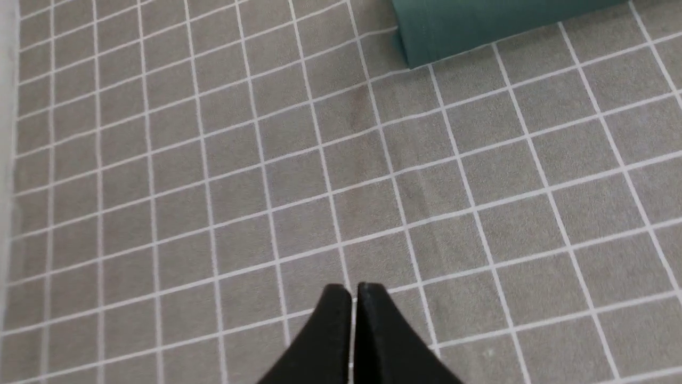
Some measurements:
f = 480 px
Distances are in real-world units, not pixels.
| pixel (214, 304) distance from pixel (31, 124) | 25 centimeters |
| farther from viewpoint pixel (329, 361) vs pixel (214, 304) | pixel (214, 304) |
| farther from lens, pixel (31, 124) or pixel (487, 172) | pixel (31, 124) |
